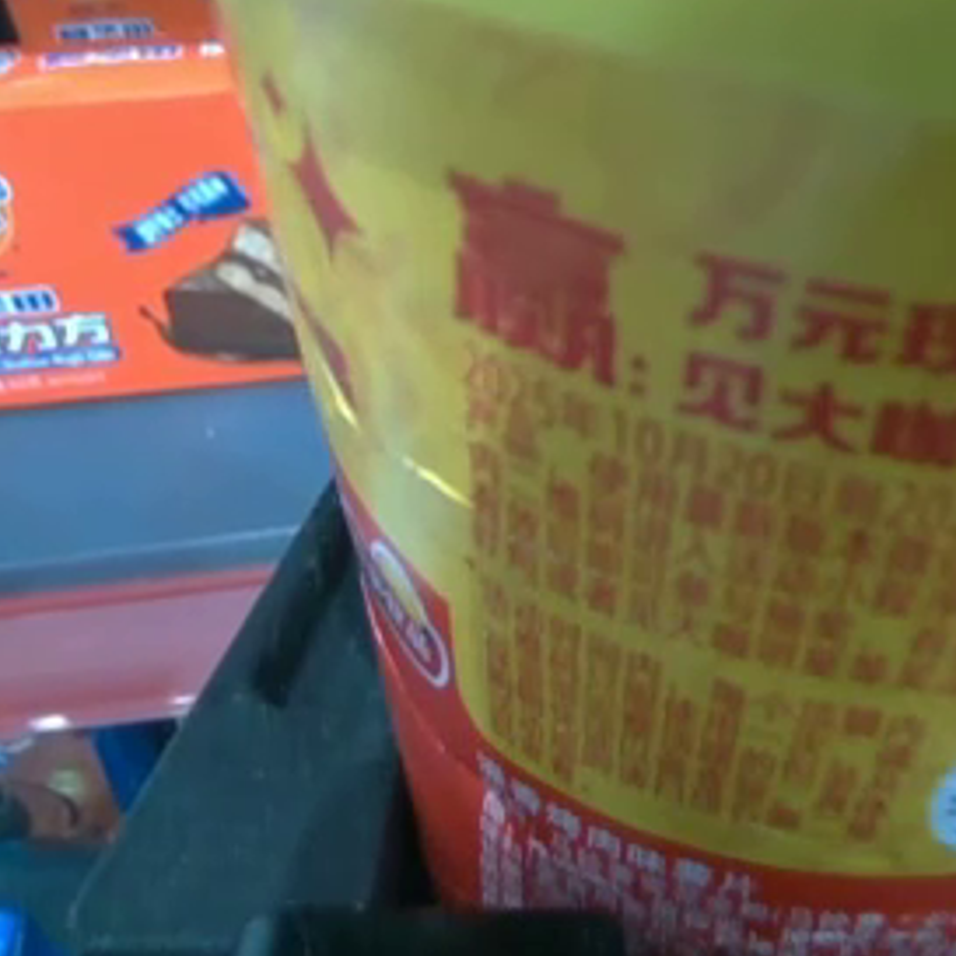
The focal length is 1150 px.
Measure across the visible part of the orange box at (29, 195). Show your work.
True size: about 10.2 cm
Opposite edges: (15, 52), (51, 400)
Apparent size = sqrt((51 - 15)^2 + (400 - 52)^2) = 350 px
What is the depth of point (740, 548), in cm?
5.0
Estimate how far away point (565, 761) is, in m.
0.07
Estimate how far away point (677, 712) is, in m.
0.06
